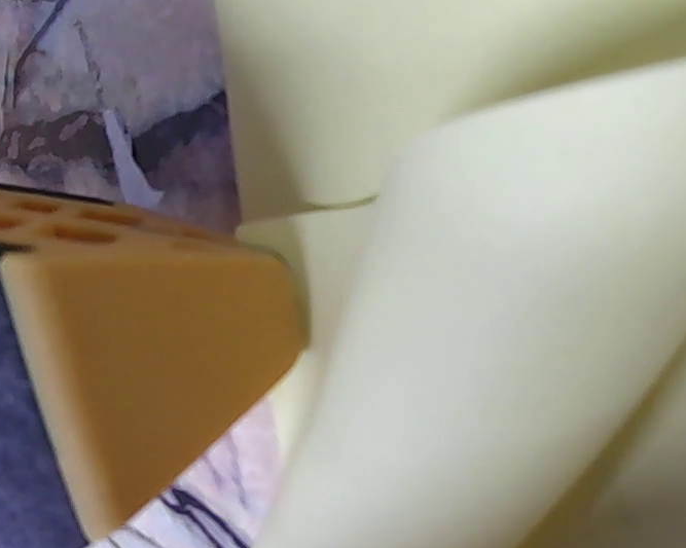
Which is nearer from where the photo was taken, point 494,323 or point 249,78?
point 494,323

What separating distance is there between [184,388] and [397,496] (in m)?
0.028

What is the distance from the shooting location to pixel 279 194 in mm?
103

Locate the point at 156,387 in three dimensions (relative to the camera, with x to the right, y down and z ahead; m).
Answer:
(-0.021, 0.013, 0.076)

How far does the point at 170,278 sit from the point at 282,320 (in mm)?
20

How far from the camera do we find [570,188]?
6.3 cm

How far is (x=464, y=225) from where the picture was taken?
2.78 inches

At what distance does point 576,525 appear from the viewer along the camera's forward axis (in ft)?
0.241

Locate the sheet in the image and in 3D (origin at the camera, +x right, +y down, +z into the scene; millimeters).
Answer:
(596, 284), at (24, 1, 62)

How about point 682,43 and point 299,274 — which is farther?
point 299,274

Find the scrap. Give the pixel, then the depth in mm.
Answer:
(129, 166), 135 mm

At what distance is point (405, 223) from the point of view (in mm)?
76

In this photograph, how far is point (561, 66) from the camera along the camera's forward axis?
6.9cm

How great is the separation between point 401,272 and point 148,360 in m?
0.030

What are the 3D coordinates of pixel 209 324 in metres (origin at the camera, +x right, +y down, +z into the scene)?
(-0.016, 0.006, 0.082)

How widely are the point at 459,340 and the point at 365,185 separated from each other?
0.028 metres

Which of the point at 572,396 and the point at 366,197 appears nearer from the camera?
the point at 572,396

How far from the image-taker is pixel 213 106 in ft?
0.373

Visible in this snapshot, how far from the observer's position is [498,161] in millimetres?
68
